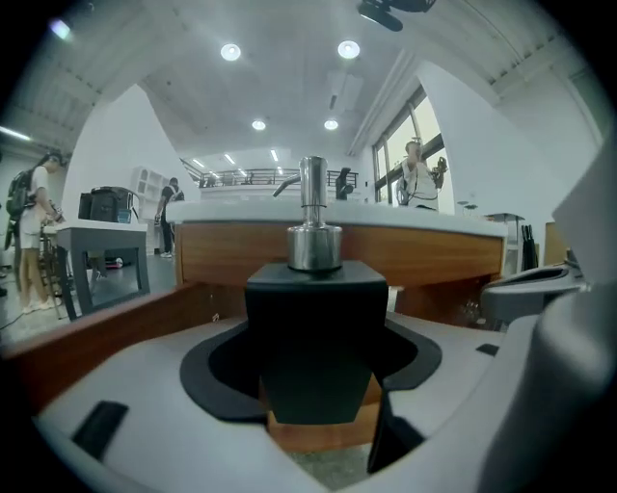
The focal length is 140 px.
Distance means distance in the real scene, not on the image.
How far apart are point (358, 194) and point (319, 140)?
119.43 inches

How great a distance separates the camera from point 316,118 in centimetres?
469.2

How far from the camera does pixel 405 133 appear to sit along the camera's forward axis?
323.0 cm

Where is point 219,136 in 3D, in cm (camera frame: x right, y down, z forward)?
(-417.3, -493.4, 512.3)

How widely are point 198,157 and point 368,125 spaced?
7955mm

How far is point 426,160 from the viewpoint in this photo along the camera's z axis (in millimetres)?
2655

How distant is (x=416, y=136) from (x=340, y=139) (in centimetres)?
372.6

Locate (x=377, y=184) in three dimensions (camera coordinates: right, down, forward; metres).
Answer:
(2.597, -2.299, 5.130)

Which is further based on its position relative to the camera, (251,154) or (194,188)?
(251,154)

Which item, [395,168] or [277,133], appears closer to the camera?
[395,168]

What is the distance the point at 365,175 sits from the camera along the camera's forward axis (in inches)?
218.83

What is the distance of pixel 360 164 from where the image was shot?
20.102 ft

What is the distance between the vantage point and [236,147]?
5.724 metres

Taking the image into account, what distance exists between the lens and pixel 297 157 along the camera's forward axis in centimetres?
628.7

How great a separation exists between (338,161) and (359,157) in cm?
98.8

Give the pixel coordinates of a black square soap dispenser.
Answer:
(314, 332)

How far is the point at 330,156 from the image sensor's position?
626.6 centimetres
